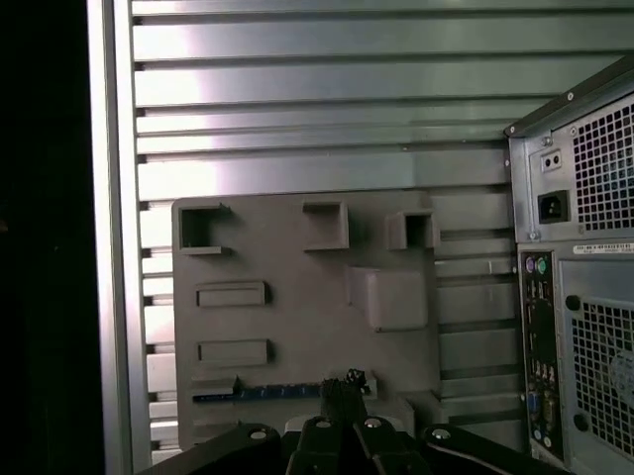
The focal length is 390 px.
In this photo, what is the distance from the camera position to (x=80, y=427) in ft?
3.47

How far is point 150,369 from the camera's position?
32.2 centimetres

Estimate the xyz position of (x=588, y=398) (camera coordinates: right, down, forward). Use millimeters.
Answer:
(181, 103, 257)

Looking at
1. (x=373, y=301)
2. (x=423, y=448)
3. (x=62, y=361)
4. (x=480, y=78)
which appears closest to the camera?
(x=423, y=448)

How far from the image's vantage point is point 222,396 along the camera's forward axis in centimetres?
29.6

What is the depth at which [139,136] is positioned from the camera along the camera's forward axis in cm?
33.0

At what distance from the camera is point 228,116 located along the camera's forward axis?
333mm

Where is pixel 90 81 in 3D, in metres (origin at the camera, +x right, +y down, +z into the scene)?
(-0.190, -0.136, 0.327)

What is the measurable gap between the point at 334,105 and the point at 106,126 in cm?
19.3

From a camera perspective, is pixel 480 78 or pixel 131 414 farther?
pixel 480 78

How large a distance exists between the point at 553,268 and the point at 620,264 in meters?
0.06

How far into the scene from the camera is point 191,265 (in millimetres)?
321

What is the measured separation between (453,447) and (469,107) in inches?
12.29

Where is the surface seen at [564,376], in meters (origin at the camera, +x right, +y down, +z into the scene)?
(0.179, 0.096, 0.279)

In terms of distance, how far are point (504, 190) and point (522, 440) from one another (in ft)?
0.72

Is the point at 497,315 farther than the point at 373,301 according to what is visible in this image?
Yes

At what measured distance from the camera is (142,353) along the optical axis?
323 mm

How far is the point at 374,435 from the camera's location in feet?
0.36

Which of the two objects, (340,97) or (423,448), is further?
(340,97)

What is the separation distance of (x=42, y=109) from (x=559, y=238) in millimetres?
1304

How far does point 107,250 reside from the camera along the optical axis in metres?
0.32

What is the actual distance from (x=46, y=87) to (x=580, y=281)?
4.415ft

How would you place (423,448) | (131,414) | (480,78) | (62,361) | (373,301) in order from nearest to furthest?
(423,448), (373,301), (131,414), (480,78), (62,361)
